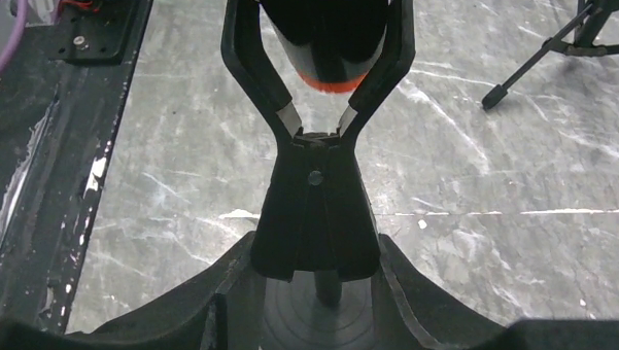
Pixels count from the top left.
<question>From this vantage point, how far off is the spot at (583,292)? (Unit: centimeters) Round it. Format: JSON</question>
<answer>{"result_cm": 30}</answer>
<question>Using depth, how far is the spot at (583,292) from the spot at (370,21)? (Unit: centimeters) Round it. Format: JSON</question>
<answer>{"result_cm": 29}</answer>
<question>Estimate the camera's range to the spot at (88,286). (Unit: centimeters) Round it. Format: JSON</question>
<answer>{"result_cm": 33}</answer>
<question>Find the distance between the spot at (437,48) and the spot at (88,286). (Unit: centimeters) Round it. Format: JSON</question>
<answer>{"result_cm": 35}</answer>
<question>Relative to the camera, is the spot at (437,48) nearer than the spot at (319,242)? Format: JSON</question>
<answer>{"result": false}</answer>
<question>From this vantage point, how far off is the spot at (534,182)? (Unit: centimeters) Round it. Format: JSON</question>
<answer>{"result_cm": 34}</answer>
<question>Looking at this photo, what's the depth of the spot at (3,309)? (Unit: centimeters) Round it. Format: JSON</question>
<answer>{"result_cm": 33}</answer>
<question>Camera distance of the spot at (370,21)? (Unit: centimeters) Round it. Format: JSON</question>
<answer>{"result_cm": 10}</answer>
